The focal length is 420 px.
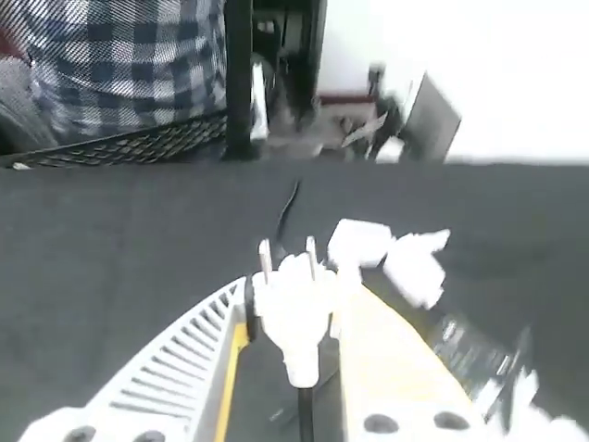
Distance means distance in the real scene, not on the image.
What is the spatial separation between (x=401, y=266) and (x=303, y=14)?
125.6cm

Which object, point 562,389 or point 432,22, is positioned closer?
point 562,389

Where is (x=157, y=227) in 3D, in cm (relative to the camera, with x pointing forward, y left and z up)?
(40.1, 13.1, -0.6)

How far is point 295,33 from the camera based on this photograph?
144.7 cm

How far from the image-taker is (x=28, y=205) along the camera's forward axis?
0.40 meters

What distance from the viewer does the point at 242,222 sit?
415 millimetres

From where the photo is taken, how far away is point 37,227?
386 millimetres

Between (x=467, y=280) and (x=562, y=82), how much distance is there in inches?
29.82

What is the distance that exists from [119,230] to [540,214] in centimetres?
44.4

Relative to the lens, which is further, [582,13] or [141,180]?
[582,13]

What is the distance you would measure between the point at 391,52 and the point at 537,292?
124.4cm

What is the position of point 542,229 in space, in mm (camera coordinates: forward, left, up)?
(458, -265, -9)

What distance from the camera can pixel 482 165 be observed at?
52.2cm

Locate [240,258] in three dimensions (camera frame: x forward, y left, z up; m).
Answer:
(0.385, 0.050, -0.035)

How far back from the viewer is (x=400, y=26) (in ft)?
4.57

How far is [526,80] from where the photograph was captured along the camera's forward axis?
1.01 m

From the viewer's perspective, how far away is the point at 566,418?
32.2 centimetres

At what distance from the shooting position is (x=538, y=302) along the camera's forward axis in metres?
0.39

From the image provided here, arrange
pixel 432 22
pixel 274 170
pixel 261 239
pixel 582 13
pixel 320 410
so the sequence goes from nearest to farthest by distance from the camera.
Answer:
pixel 320 410, pixel 261 239, pixel 274 170, pixel 582 13, pixel 432 22

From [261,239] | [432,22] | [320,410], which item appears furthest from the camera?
[432,22]

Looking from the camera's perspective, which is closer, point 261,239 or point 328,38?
point 261,239

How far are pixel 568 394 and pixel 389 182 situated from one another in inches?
10.05
